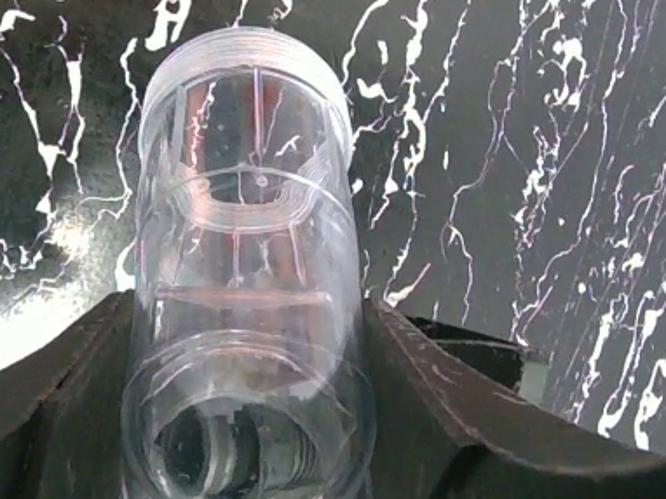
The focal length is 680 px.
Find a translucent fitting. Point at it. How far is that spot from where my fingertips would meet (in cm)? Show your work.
Where the fingertips would meet: at (246, 309), depth ≈ 14.9 cm
Translucent fitting: at (246, 405), depth ≈ 10.7 cm
Ahead = object depth − fingertip depth = 10.7 − 14.9 = -4.2 cm
Right of the fingertips ≈ 0.1 cm
Down from the fingertips ≈ 1.0 cm
Straight-line distance = √(ahead² + right² + down²) = √((-4.2)² + 0.1² + 1.0²) = 4.3 cm
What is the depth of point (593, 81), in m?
0.415
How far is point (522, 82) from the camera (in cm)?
38.7
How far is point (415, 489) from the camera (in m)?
0.088
